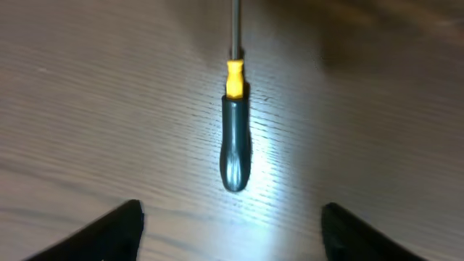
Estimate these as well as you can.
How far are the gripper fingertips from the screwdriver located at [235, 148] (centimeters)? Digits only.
7.5

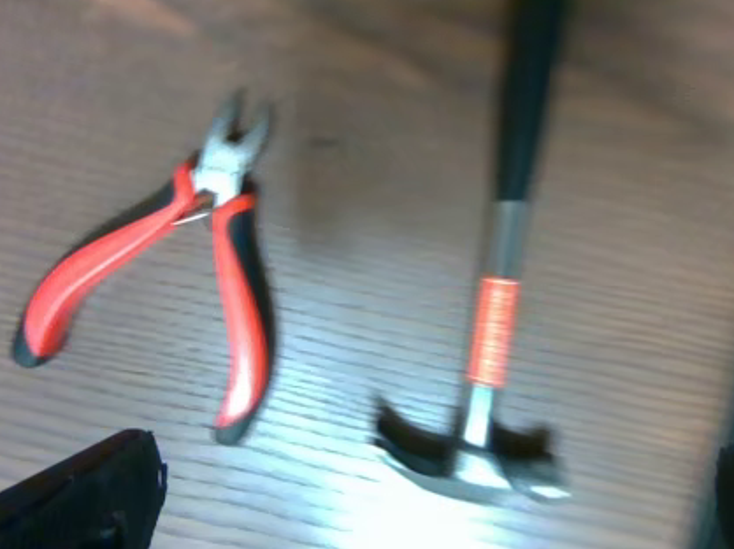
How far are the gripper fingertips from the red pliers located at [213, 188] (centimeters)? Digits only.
11.9

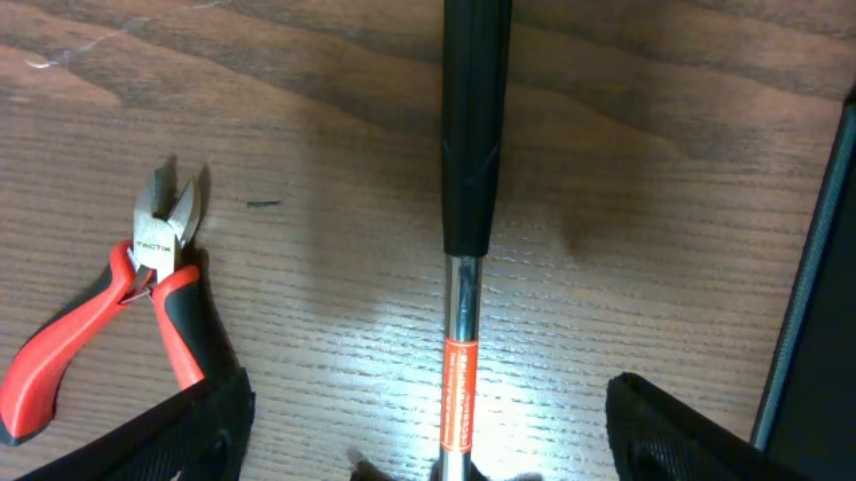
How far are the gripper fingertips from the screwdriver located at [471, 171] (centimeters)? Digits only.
5.6

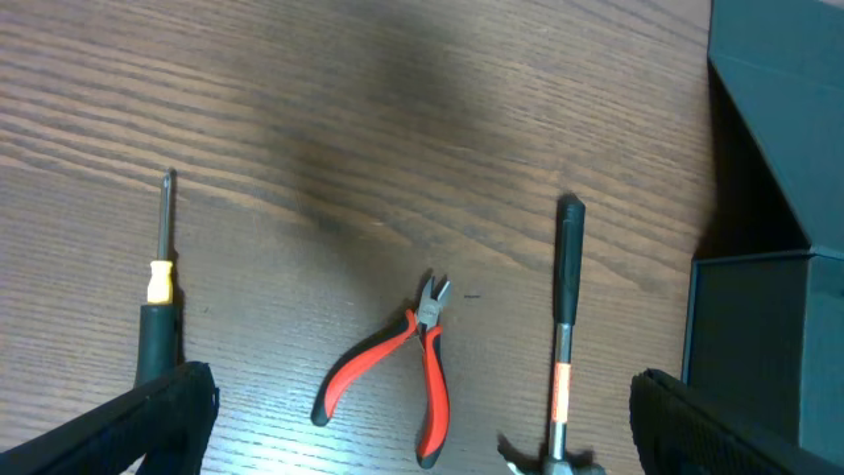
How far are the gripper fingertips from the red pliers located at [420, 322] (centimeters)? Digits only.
16.7

